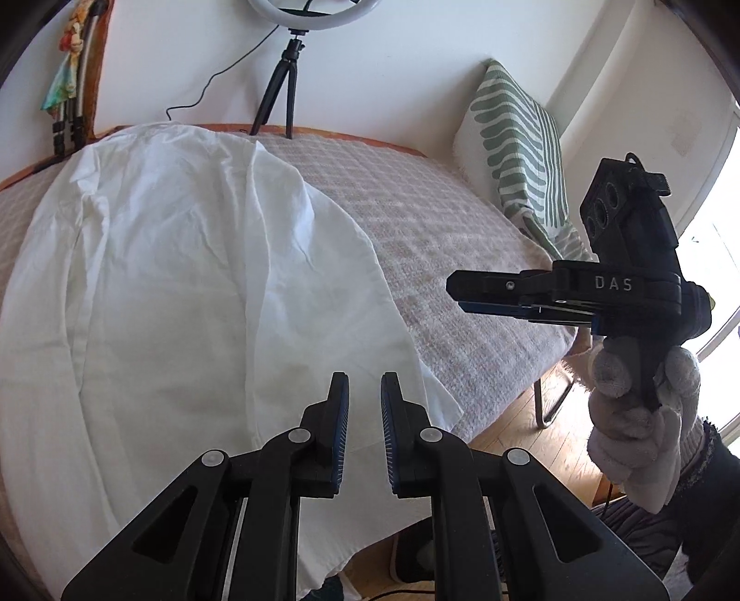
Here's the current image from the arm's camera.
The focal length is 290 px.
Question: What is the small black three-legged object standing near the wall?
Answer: A tripod

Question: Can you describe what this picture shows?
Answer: A view from a gripper with black jaws shows a white garment spread on a padded surface, with a patterned cushion behind it and a gloved hand holding another black gripper device at the right.

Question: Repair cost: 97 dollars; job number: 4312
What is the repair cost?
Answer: 97 dollars

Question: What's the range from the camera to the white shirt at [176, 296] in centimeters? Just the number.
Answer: 17.7

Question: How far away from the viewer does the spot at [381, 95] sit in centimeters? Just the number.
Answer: 55.6

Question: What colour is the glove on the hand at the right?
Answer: White

